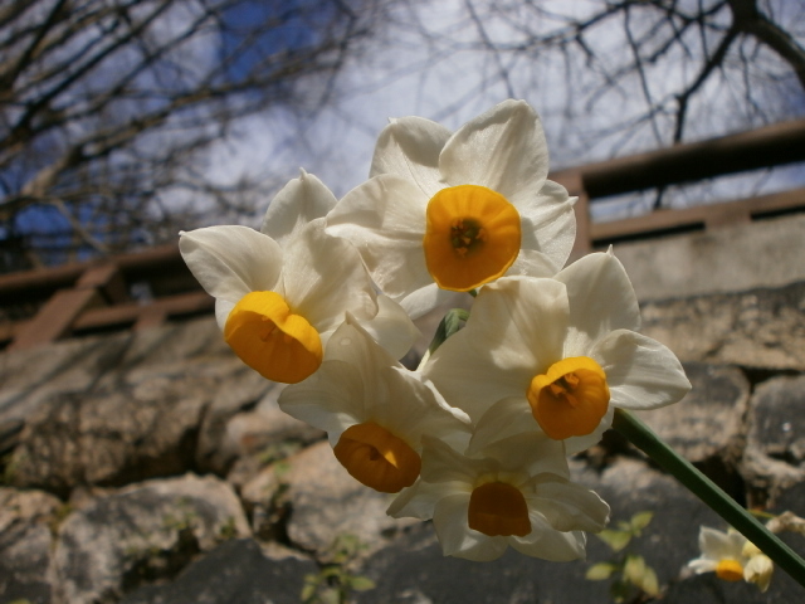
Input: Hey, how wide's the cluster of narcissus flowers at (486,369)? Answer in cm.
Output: 6.9
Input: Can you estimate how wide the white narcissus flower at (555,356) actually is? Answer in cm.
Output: 3.5
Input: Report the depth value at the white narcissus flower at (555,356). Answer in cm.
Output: 12.5
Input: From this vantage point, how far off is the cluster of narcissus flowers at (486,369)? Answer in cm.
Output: 12.1
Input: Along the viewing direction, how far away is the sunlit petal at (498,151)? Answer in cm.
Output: 13.1
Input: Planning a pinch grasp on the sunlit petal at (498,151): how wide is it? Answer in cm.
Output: 1.5
